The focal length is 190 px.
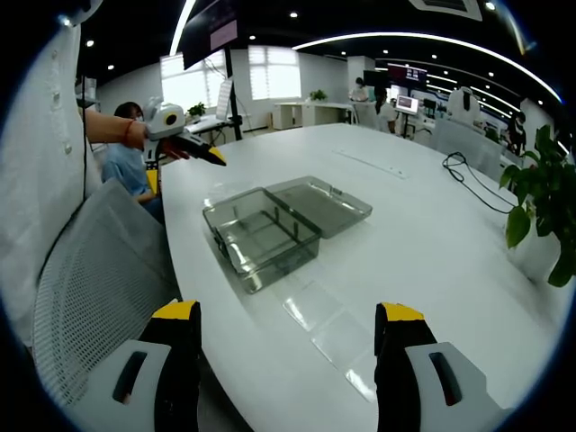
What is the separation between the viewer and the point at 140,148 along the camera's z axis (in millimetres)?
288

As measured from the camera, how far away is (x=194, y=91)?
350.2 centimetres

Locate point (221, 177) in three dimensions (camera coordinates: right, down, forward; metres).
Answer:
(-0.187, -0.119, 0.503)

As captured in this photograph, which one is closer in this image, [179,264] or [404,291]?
[404,291]

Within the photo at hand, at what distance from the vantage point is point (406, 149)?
70.2cm

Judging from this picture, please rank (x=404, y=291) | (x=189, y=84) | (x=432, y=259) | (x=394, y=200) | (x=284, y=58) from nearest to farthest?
(x=404, y=291) < (x=432, y=259) < (x=394, y=200) < (x=189, y=84) < (x=284, y=58)

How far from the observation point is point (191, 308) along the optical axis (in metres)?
0.092

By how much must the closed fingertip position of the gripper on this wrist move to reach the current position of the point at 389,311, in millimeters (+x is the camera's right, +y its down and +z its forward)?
(54, -9, -36)

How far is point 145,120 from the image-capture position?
24.5cm

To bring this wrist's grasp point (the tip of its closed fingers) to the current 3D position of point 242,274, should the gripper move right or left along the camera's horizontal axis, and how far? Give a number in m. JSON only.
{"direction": "left", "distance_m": 0.051}

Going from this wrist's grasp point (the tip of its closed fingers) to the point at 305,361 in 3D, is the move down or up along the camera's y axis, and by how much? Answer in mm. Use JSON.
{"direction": "down", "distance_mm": 76}

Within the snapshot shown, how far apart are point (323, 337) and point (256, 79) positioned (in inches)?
222.10

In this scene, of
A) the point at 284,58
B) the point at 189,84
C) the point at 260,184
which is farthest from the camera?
the point at 284,58

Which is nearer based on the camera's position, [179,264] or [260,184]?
[179,264]

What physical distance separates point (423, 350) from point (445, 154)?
3.710 ft

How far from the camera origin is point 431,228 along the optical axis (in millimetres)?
287

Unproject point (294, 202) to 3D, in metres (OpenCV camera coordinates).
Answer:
(0.011, -0.031, 0.329)

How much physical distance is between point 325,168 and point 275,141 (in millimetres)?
375

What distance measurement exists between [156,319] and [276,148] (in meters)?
0.698

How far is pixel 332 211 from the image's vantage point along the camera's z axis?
306mm

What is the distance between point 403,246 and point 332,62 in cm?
702.4

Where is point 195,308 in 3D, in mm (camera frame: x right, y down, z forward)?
(-56, 53, 96)

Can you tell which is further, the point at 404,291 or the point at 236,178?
the point at 236,178

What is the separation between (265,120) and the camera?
483.3 cm

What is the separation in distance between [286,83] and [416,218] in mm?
5807

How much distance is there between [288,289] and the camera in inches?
8.69

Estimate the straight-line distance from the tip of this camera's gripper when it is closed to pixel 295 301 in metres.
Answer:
0.087
